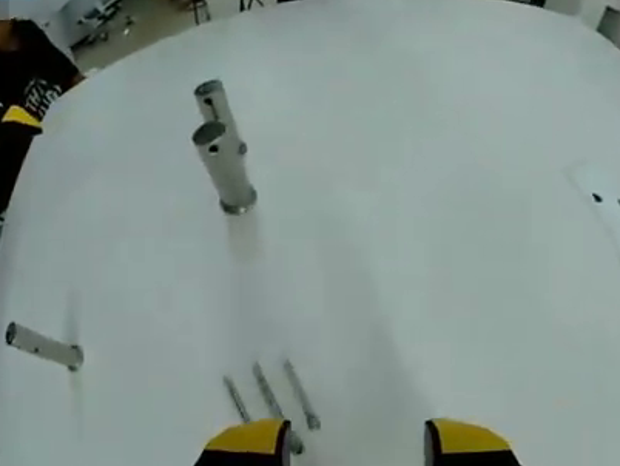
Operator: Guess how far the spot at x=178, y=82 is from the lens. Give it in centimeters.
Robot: ~32.6cm
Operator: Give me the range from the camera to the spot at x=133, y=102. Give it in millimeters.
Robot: ~322mm
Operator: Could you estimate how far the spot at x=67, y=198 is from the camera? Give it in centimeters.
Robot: ~25.6cm
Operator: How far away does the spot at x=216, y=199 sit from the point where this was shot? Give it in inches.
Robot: ~8.8in
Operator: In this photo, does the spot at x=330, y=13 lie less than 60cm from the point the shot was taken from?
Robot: yes
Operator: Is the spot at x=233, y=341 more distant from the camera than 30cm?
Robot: no
